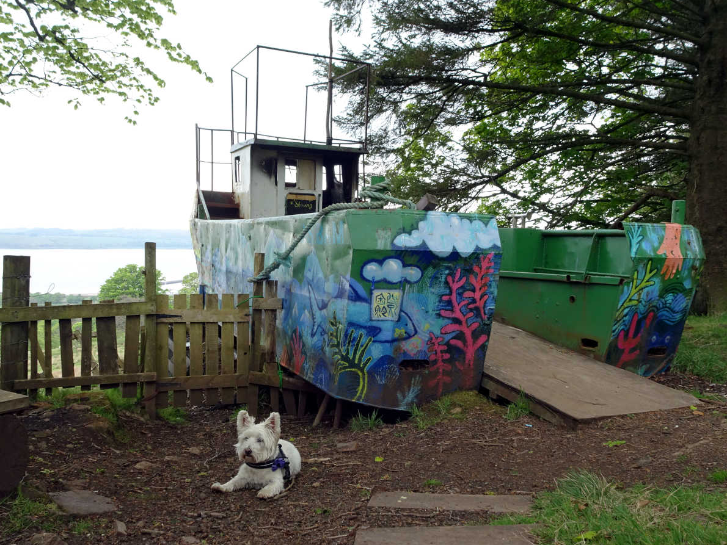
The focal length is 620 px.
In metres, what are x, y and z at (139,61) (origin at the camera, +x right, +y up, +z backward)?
(-3.63, 3.42, -9.92)

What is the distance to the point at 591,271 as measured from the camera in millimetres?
8049

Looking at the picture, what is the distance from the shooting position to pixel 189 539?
3607 mm

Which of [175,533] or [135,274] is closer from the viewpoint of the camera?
[175,533]

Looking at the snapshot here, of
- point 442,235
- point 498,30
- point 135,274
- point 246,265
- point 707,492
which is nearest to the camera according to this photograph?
point 707,492

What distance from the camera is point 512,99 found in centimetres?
1368

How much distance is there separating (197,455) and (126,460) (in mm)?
713

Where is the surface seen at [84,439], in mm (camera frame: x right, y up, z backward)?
(-2388, -1425, -5147)

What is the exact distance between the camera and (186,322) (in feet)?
21.8

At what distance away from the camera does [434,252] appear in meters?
5.88

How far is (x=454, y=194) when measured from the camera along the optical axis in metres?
13.6

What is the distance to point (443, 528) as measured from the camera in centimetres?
354

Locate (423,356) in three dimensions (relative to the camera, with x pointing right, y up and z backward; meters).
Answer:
(0.58, -0.83, -6.03)

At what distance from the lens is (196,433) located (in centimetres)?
633

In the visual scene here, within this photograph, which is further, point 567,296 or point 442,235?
point 567,296

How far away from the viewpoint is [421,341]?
19.6 feet

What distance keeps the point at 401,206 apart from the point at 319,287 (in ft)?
3.88

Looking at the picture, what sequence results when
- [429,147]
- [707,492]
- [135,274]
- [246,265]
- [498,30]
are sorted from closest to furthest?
[707,492], [246,265], [498,30], [429,147], [135,274]

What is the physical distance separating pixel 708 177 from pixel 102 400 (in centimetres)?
1010

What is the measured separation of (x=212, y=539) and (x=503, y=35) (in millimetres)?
11282

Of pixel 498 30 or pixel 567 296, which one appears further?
pixel 498 30

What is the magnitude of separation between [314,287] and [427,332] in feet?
4.25

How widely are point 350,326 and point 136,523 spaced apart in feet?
8.40
